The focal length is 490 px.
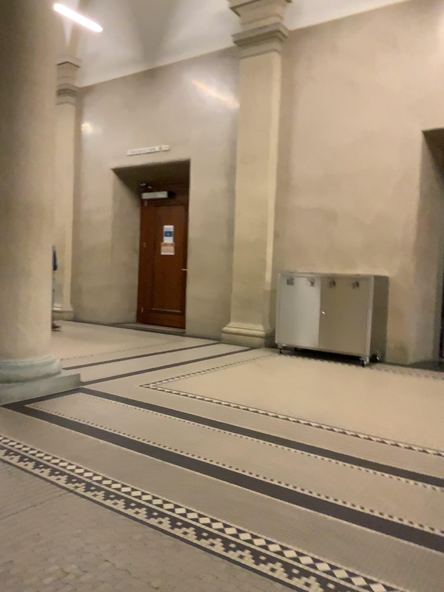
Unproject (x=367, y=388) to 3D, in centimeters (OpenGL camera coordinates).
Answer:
(129, -87, -433)

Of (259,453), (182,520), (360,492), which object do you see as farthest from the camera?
(259,453)

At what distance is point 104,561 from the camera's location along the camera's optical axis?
1.63 metres

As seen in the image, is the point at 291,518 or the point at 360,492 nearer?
the point at 291,518

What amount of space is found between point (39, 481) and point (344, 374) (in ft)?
10.9

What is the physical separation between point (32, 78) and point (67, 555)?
3.24m

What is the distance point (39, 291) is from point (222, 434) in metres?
1.83

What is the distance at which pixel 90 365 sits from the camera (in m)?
4.62

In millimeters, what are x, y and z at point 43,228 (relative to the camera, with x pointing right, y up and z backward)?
(-1345, 460, -3746)

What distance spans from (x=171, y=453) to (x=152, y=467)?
21 centimetres

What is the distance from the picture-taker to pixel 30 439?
2717 millimetres

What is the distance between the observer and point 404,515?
204cm

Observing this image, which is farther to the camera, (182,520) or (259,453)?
(259,453)

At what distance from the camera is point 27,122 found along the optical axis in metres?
3.60

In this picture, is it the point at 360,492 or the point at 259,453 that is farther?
the point at 259,453

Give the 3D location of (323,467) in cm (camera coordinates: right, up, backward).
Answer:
(53, -91, -253)

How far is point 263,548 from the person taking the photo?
5.77 ft

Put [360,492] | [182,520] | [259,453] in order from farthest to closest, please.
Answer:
[259,453] > [360,492] > [182,520]

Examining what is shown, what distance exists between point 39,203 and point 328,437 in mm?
2638

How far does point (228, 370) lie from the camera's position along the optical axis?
4.77 meters

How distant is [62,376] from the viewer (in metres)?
3.91

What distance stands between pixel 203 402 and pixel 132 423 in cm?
71

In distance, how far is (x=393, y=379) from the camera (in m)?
4.71
